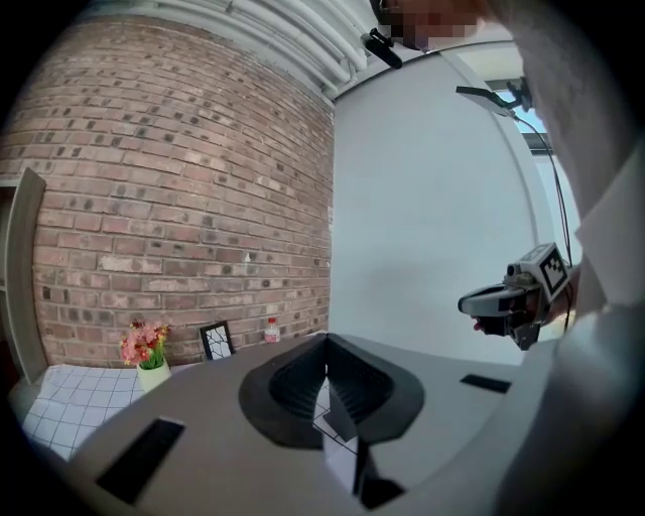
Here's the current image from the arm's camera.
Measure how far the surface at [459, 275] and the surface at [455, 194] are from each other.
Answer:
About 37.3 centimetres apart.
Not the pixel distance, the real one: how far is the surface at [296, 266] from the surface at [407, 249]?
Answer:
Close to 56.4 centimetres.
Depth to the surface at [455, 194], please.
Answer:
Approximately 54.3 centimetres.
What distance separates the surface at [206, 267] from the camera?
Answer:
47.3 centimetres from the camera.
